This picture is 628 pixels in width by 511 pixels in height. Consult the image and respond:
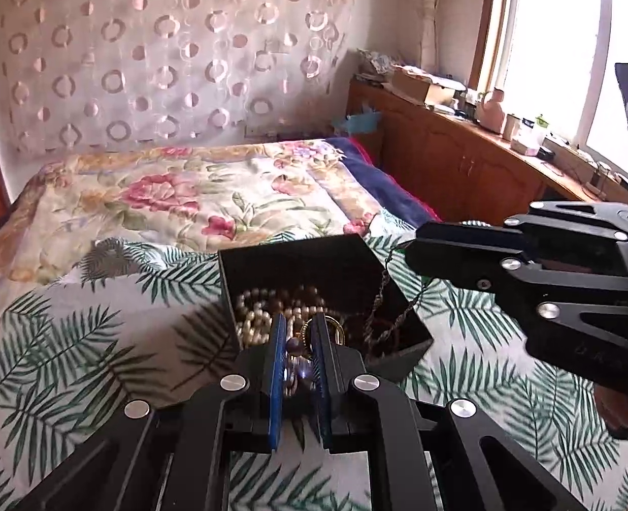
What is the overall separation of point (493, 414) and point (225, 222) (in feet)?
2.541

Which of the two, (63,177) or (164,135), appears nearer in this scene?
(63,177)

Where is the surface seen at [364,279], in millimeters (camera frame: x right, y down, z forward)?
(45, 21, 274)

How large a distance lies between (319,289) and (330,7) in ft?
6.776

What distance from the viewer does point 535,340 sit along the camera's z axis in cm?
8.0

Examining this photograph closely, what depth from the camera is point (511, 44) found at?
1299 millimetres

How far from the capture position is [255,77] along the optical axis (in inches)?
67.29

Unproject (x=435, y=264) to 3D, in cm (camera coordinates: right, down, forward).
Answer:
(5.3, 0.4, 12.8)

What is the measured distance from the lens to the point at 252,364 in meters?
0.089

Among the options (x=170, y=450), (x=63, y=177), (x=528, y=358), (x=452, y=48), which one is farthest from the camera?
(x=452, y=48)

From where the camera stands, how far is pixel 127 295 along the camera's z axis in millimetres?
256

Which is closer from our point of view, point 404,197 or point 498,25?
point 404,197

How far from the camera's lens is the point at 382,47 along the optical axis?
1.886 meters

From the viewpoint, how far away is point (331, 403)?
0.075m

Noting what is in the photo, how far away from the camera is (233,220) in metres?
0.846

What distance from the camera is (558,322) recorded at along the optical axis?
0.237 ft

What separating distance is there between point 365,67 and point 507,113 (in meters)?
1.060

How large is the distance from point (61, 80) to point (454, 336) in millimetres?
2094

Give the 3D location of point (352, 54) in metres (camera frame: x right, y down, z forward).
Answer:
(0.284, -1.401, 1.850)

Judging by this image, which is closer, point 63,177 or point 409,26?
point 63,177

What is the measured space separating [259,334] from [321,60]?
2069 mm

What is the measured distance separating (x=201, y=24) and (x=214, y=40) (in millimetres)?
137

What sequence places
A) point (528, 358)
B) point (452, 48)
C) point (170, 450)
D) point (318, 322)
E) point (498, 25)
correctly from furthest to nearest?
point (452, 48)
point (498, 25)
point (528, 358)
point (318, 322)
point (170, 450)
